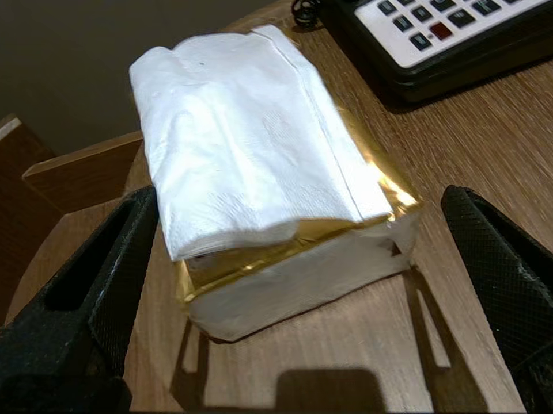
camera range to point column 138, row 80: 16.6 centimeters
depth of point column 443, row 334: 16.7 centimeters
farther object (point column 429, row 112 | point column 453, row 329): point column 429, row 112
point column 353, row 161 range from camera: 14.0 centimeters
farther from camera (point column 386, row 246 vs point column 248, row 203): point column 386, row 246
